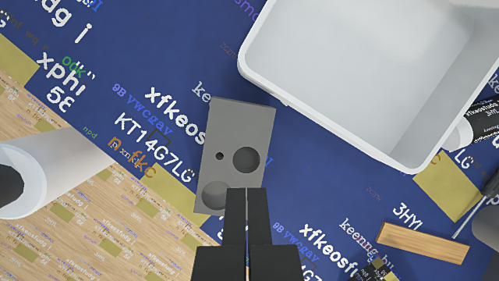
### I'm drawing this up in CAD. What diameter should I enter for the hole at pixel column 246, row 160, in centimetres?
3

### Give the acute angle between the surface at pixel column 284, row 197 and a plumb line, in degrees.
90

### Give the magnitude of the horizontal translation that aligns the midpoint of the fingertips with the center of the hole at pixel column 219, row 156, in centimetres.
2

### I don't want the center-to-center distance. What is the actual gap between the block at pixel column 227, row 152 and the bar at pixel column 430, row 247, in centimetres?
18

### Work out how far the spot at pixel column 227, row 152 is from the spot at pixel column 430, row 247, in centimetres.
32

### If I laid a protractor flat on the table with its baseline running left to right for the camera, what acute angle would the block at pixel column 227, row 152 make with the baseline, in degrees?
80

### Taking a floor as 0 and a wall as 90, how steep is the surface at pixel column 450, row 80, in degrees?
90

